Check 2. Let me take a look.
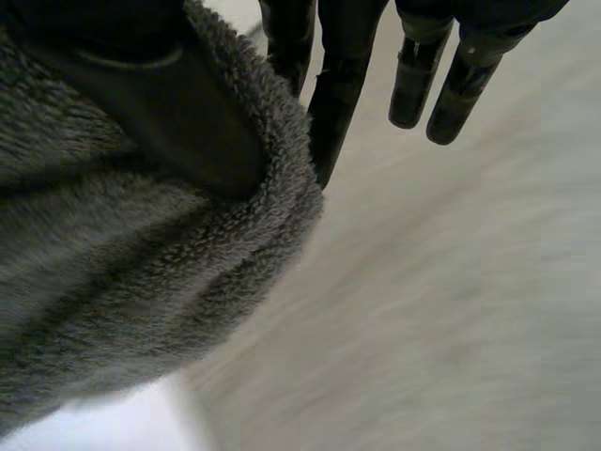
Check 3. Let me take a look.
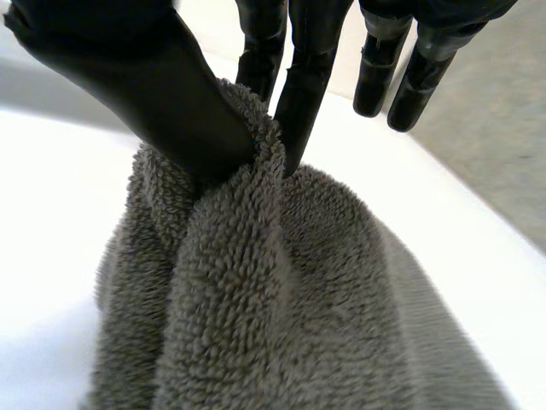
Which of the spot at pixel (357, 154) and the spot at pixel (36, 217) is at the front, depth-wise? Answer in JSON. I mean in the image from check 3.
{"estimate": "spot at pixel (36, 217)"}
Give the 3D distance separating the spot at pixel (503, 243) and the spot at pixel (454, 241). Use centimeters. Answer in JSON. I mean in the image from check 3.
{"estimate_cm": 11.1}
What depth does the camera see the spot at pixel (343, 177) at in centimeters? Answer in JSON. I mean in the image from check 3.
{"estimate_cm": 50.3}
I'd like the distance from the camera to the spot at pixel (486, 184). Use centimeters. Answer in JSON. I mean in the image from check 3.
{"estimate_cm": 63.0}
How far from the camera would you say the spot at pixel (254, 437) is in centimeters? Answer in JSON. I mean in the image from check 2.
{"estimate_cm": 53.9}
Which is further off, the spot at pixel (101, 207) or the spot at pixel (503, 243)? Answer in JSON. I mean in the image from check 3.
{"estimate": "spot at pixel (503, 243)"}
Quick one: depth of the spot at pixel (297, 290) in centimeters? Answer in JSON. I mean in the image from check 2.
{"estimate_cm": 59.7}
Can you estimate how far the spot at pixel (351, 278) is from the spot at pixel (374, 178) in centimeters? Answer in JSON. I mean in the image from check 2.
{"estimate_cm": 17.1}
